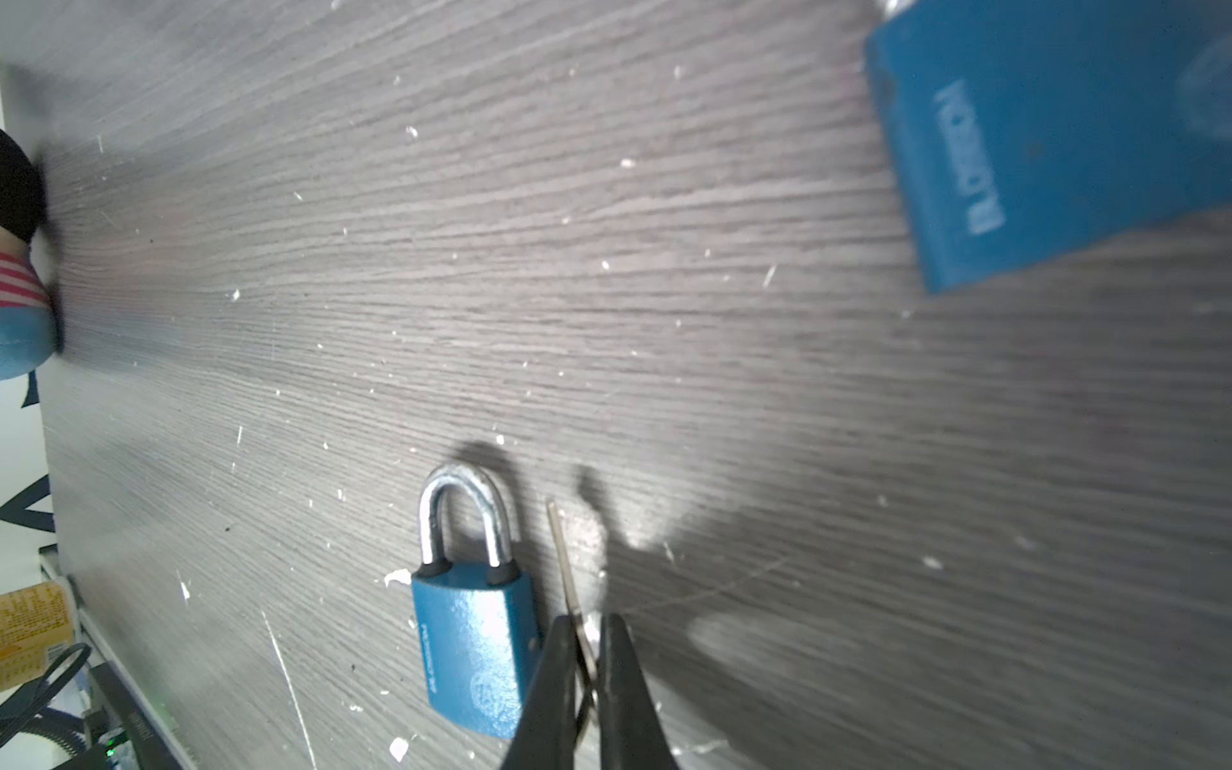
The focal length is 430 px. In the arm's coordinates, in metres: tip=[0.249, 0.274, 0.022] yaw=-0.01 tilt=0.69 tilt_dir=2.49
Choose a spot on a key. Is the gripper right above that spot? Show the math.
Key: pixel (564, 560)
Where the gripper would land: (604, 614)
Gap right in the image ≈ -0.009 m
Gap up in the image ≈ 0.012 m
Image right, in the arm's axes = (cos(yaw), sin(yaw)) = (cos(-0.01), sin(-0.01)) = (1.000, -0.010)
Image up, in the arm's axes = (-sin(yaw), cos(yaw)) = (0.010, 1.000)
Move = gap right × image right + gap up × image up = -0.009 × (1.000, -0.010) + 0.012 × (0.010, 1.000) = (-0.009, 0.012) m
Goal = tip + move = (0.249, 0.274) + (-0.009, 0.012) = (0.240, 0.286) m
Distance to move = √((-0.009)² + 0.012²) = 0.015 m
Lined up (within 0.02 m)? 0.015 < 0.02, so yes
